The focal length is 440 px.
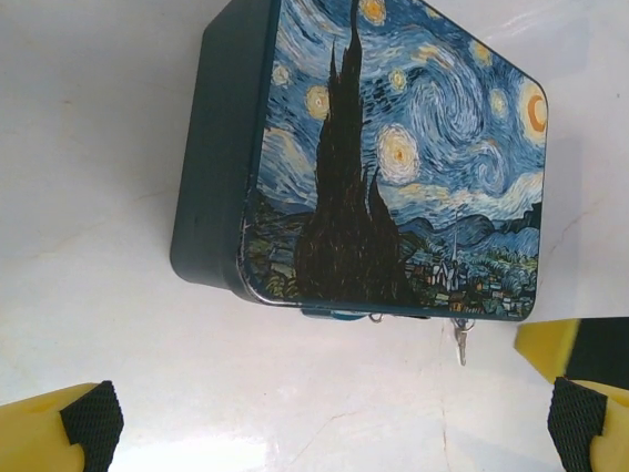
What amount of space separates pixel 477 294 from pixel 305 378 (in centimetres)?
9.9

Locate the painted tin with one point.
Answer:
(396, 155)

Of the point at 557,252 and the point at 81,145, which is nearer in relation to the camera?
the point at 81,145

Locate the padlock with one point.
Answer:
(337, 313)

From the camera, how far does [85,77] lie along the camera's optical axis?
0.172 m

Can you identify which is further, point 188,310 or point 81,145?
point 188,310

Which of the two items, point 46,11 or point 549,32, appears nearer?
point 46,11

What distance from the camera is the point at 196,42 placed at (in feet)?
0.653

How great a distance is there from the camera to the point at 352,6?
15.4 centimetres

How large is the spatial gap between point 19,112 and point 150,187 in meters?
0.052

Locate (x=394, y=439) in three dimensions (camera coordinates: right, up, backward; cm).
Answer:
(5.0, -12.7, -26.9)

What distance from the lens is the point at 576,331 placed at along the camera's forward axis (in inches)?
8.06

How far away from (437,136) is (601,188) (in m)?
0.374

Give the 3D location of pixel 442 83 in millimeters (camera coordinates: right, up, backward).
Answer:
(54, 64, -183)

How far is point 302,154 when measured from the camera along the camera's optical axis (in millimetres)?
142

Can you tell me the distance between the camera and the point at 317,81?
14.6cm

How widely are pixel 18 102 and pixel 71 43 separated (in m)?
0.031

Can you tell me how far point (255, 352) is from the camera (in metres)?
0.214

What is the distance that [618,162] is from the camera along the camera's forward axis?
1.579 ft
